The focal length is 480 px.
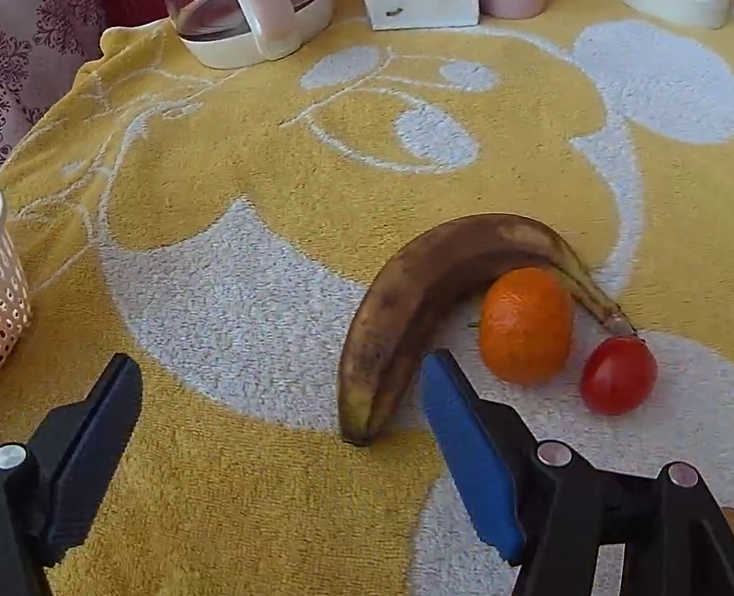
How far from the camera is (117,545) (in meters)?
0.151

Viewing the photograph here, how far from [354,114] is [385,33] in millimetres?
132

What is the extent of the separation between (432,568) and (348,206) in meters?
0.174

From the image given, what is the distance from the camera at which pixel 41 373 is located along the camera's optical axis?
0.670 ft

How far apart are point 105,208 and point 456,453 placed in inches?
10.26

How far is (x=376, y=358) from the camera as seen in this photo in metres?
0.167

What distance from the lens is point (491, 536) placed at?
76 millimetres

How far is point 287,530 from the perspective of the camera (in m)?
0.155

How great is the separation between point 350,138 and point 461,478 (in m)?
0.223

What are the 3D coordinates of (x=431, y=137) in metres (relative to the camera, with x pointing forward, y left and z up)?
(0.262, -0.038, 0.089)

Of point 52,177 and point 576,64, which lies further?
point 52,177

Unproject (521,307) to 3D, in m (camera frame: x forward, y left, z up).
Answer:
(0.155, -0.051, -0.004)

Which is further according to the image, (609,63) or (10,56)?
(10,56)

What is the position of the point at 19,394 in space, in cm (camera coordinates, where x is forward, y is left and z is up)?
(19.7, 17.2, -5.6)

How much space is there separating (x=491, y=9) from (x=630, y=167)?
0.692ft

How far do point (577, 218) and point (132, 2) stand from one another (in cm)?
90.6

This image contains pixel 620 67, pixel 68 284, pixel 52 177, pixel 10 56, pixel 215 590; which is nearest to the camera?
pixel 215 590

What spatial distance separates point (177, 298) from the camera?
22.5 centimetres

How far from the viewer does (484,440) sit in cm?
8.8

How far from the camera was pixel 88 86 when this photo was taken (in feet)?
1.172

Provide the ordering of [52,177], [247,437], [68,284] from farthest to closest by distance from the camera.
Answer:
[52,177]
[68,284]
[247,437]

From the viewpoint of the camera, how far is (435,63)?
30.7 cm

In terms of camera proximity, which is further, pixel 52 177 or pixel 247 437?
pixel 52 177
